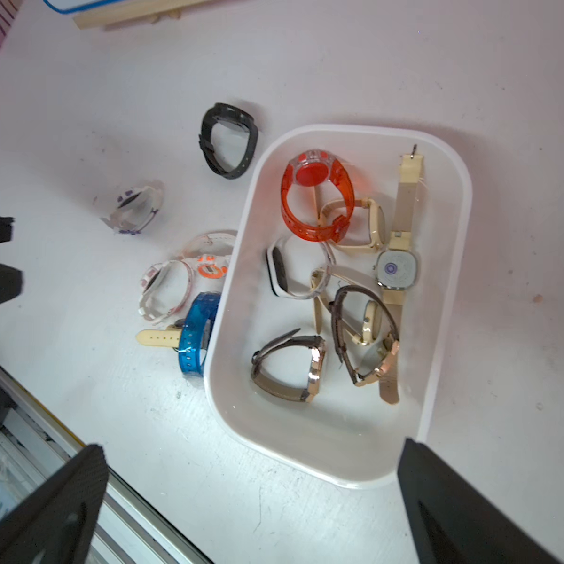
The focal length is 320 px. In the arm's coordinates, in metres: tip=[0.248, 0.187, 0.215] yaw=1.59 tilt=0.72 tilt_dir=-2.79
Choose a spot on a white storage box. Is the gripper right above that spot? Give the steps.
White storage box: pixel (339, 437)
Where the gripper would land: (321, 391)
Offset right in the image ≈ 0.015 m
Offset up in the image ≈ -0.034 m
Image right, in the arm's axes = (cos(yaw), sin(yaw)) = (cos(1.59), sin(1.59)) = (-0.019, 1.000)
Image up, in the arm's axes = (-sin(yaw), cos(yaw)) = (-1.000, -0.019)
Move = offset right × image right + offset up × image up = 0.015 × (-0.019, 1.000) + (-0.034) × (-1.000, -0.019) = (0.034, 0.016) m
Goal = tip + move = (0.248, 0.187) + (0.034, 0.016) = (0.282, 0.203) m
Distance to move = √(0.034² + 0.016²) = 0.038 m
Lined up (within 0.02 m)? 0.038 ≥ 0.02, so no
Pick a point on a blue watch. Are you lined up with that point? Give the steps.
Blue watch: pixel (201, 314)
Where the gripper would land: (321, 391)
Offset right in the image ≈ -0.098 m
Offset up in the image ≈ 0.062 m
Image right, in the arm's axes = (cos(yaw), sin(yaw)) = (cos(1.59), sin(1.59)) = (-0.019, 1.000)
Image up, in the arm's axes = (-sin(yaw), cos(yaw)) = (-1.000, -0.019)
Move = offset right × image right + offset up × image up = -0.098 × (-0.019, 1.000) + 0.062 × (-1.000, -0.019) = (-0.060, -0.099) m
Goal = tip + move = (0.248, 0.187) + (-0.060, -0.099) = (0.188, 0.088) m
Distance to move = √((-0.060)² + (-0.099)²) = 0.116 m
Lined up (within 0.02 m)? 0.116 ≥ 0.02, so no
